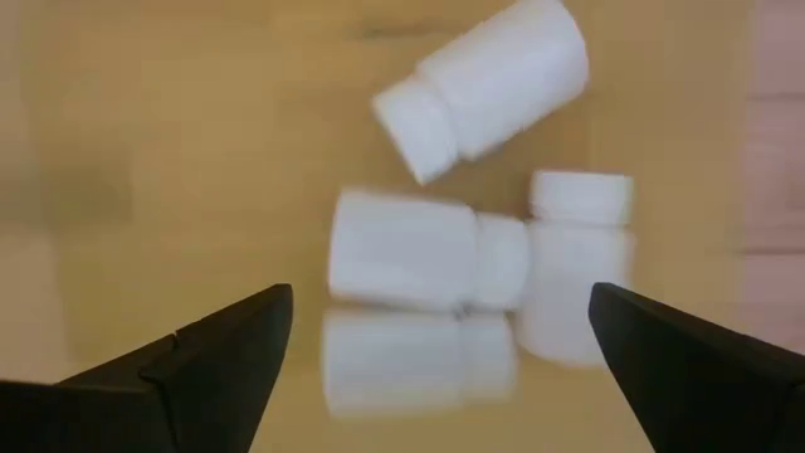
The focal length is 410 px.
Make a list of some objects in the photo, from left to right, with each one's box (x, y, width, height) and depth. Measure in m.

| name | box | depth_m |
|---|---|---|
| white plastic bottle | [322, 311, 195, 107] | 0.147 |
| white plastic bottle | [328, 190, 203, 122] | 0.141 |
| white plastic bottle | [374, 0, 215, 184] | 0.127 |
| white plastic bottle | [517, 171, 117, 195] | 0.143 |

